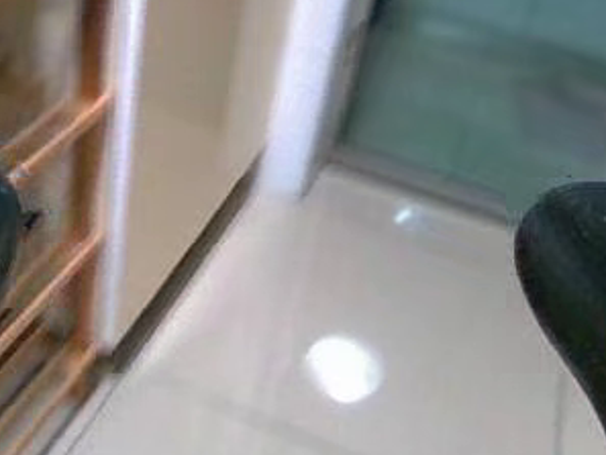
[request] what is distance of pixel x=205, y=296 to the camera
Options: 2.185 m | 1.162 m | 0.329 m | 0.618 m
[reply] 1.162 m
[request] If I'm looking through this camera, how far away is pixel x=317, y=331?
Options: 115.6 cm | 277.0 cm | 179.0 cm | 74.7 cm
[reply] 115.6 cm
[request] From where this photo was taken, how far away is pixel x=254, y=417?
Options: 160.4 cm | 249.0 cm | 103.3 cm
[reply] 103.3 cm
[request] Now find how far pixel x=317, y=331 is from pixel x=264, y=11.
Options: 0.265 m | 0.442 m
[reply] 0.442 m
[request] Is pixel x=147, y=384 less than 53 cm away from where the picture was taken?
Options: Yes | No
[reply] No
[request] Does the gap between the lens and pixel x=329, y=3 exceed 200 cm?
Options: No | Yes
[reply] No
